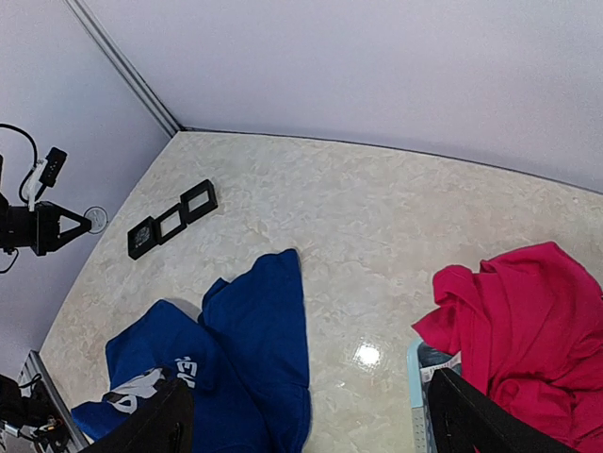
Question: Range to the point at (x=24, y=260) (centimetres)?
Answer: Somewhere near 55.0 cm.

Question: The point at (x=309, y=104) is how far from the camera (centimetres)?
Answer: Depth: 54.0 cm.

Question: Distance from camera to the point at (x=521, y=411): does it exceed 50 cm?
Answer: nope

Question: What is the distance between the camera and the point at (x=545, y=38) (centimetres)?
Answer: About 24.1 cm.

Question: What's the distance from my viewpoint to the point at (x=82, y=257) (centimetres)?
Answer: 68.6 cm from the camera.

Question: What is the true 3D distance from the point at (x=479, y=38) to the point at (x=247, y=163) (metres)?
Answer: Somewhere around 0.465 m.

